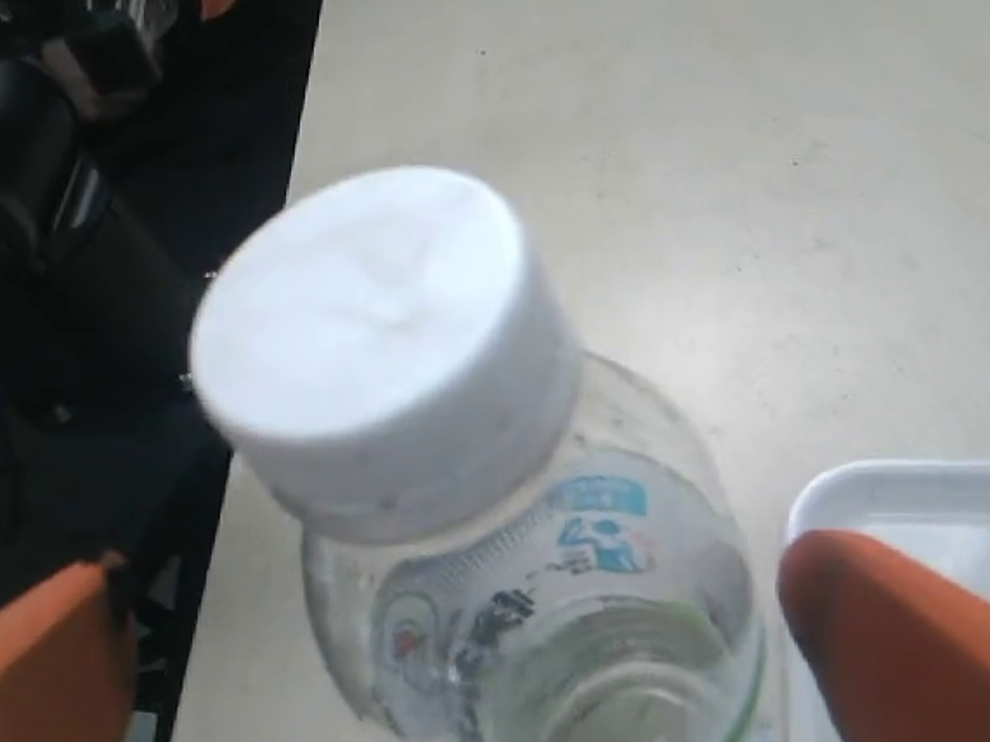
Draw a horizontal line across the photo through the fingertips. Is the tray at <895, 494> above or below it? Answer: Above
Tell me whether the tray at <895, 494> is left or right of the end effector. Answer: right
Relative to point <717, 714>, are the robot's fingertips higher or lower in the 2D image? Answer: Higher
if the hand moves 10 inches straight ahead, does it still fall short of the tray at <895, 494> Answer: No
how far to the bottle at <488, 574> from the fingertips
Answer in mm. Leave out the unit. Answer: 22
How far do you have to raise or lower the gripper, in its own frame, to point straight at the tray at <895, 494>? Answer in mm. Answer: 64 down
